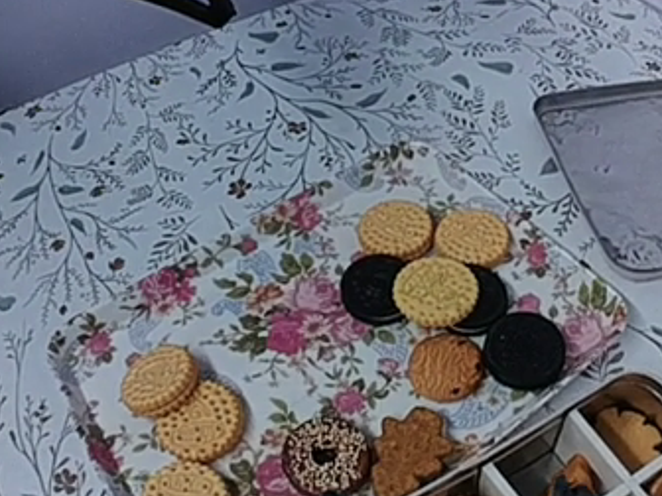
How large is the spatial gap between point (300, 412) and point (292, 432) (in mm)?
13

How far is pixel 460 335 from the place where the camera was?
14.67 inches

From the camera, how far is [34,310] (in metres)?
0.431

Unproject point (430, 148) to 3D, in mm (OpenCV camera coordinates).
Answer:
(70, -70, 468)

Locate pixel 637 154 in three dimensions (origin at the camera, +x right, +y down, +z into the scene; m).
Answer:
(0.227, -0.068, 0.460)

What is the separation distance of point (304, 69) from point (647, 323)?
0.362 metres

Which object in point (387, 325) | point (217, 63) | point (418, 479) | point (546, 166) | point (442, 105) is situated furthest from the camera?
point (217, 63)

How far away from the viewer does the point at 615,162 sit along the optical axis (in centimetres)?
45.7

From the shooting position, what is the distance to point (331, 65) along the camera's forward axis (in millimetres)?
578

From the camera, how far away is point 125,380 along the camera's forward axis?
1.212 ft

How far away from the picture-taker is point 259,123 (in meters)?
0.535

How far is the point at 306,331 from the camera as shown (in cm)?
39.4

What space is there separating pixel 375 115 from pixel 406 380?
0.240m

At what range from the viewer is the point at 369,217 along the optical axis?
1.416 ft

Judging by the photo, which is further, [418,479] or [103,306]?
[103,306]

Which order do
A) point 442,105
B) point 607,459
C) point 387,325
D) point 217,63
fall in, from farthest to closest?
1. point 217,63
2. point 442,105
3. point 387,325
4. point 607,459

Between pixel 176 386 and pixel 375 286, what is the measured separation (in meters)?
0.129

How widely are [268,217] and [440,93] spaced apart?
0.193 m

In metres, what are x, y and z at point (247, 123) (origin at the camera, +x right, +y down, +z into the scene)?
(-0.069, -0.100, 0.536)

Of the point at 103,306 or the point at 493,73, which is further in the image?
the point at 493,73

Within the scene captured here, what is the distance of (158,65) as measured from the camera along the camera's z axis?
0.610m

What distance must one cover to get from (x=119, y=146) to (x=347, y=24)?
0.249 metres
